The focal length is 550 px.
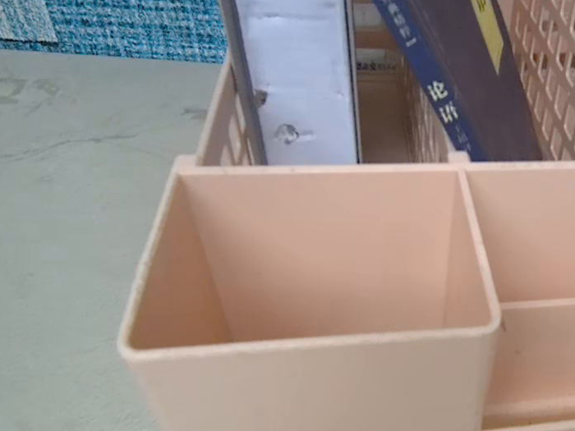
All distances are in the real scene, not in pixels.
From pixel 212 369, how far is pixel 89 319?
161 mm

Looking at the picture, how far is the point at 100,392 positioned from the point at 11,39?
35.6 cm

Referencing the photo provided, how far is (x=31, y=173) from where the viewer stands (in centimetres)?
37.3

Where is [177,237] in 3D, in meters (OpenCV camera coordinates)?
(-0.027, 0.007, 0.172)

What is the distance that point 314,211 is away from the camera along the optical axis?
0.181 m

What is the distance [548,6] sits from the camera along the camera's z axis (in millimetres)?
294

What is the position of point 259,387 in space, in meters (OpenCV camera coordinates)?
(-0.006, 0.038, 0.136)

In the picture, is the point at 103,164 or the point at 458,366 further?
the point at 103,164

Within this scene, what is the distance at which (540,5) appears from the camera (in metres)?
0.309

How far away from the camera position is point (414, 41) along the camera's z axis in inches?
6.63

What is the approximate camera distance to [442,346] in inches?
4.95

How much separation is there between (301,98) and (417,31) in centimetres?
9.3

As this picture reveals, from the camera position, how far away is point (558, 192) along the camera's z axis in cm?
16.4

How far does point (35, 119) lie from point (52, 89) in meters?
0.039

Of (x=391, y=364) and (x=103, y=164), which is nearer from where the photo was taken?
(x=391, y=364)

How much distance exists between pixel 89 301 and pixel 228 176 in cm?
13.9

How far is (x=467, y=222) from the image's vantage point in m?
0.153

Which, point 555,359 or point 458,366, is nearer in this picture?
point 458,366

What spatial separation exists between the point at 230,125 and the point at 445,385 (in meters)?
0.132

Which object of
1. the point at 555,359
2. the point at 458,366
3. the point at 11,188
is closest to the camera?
the point at 458,366

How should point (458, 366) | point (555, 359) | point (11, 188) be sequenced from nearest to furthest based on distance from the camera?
point (458, 366)
point (555, 359)
point (11, 188)

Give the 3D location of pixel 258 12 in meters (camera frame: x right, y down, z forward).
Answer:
(-0.007, -0.071, 0.236)

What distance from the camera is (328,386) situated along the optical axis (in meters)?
0.136
